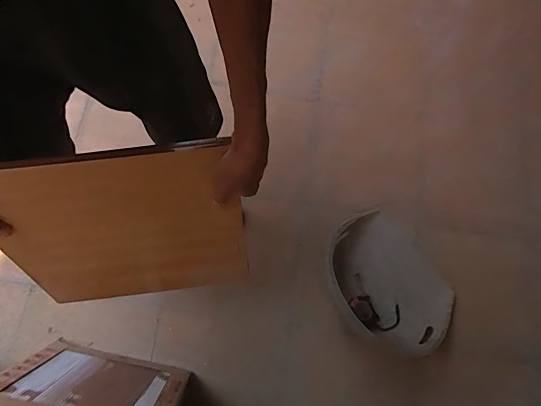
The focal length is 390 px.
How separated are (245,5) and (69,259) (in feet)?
1.764

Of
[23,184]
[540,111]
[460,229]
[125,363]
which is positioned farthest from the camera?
[540,111]

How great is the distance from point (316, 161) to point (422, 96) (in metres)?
0.526

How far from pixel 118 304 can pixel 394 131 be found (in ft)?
3.794

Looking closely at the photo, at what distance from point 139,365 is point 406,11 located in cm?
181.3

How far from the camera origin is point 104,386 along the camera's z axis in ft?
3.031

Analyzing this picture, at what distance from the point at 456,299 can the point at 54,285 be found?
3.854ft

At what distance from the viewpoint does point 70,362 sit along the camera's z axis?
40.51 inches

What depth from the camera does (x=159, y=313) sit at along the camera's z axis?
1.213 meters

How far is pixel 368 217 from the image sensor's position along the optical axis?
1.385m

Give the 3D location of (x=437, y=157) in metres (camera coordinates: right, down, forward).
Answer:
(0.627, -0.172, 1.497)

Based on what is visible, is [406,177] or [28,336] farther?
[406,177]

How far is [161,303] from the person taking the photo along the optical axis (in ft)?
4.023

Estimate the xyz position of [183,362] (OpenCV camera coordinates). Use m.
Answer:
(-0.257, 0.474, 1.156)

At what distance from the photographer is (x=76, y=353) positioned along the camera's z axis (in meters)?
1.082

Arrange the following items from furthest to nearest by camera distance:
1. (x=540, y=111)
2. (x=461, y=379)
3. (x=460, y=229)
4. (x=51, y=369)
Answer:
(x=540, y=111)
(x=460, y=229)
(x=461, y=379)
(x=51, y=369)

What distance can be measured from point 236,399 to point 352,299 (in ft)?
1.471

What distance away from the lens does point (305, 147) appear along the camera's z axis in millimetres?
1442

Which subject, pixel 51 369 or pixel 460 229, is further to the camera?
pixel 460 229

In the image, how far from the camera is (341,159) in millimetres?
1453

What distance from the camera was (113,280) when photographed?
2.540 feet

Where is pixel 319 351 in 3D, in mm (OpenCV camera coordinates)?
(150, 454, 1209)
